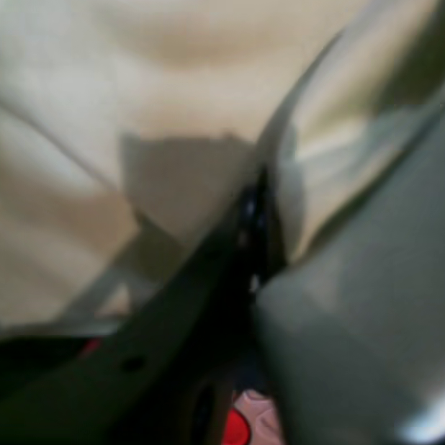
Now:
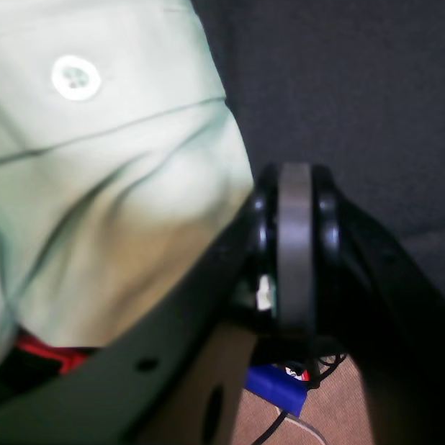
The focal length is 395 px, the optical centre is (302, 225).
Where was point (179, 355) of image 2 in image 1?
on the gripper
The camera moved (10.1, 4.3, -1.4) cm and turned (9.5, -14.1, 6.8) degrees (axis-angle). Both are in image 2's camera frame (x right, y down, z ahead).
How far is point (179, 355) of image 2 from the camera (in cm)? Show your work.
Same point in image 1: it moves with the camera, so can't triangulate
Depth by eye ≈ 5.9 cm
